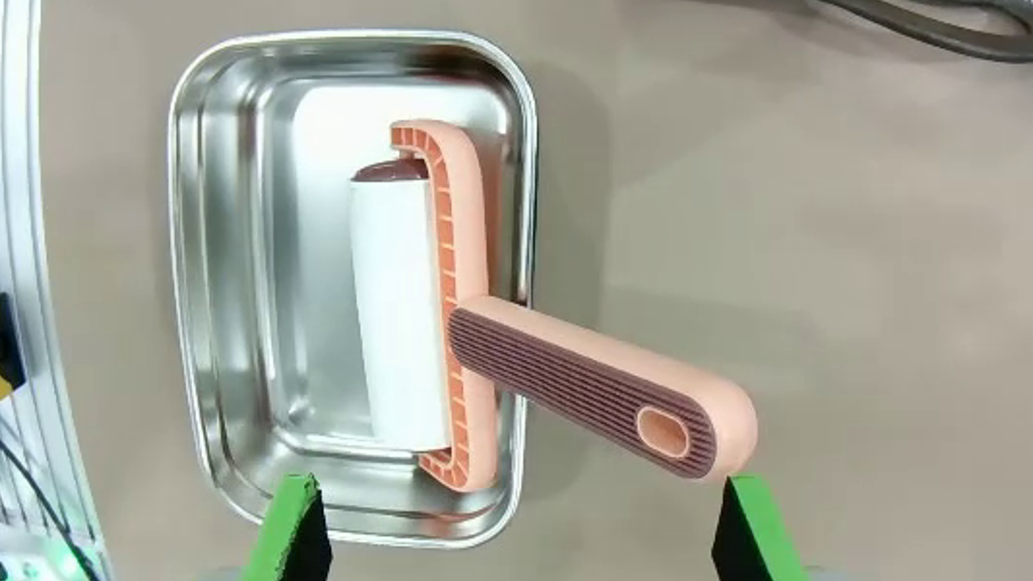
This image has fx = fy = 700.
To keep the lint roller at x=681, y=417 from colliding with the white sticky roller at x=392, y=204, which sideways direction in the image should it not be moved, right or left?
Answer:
Left
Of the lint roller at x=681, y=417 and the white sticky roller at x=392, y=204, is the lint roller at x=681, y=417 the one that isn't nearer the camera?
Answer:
No
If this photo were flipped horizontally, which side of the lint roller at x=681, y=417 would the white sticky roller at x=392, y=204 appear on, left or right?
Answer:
Right
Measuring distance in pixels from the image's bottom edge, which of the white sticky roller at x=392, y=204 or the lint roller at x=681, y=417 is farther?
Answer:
The white sticky roller
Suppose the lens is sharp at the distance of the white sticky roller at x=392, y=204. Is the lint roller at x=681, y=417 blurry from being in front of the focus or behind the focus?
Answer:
In front of the focus
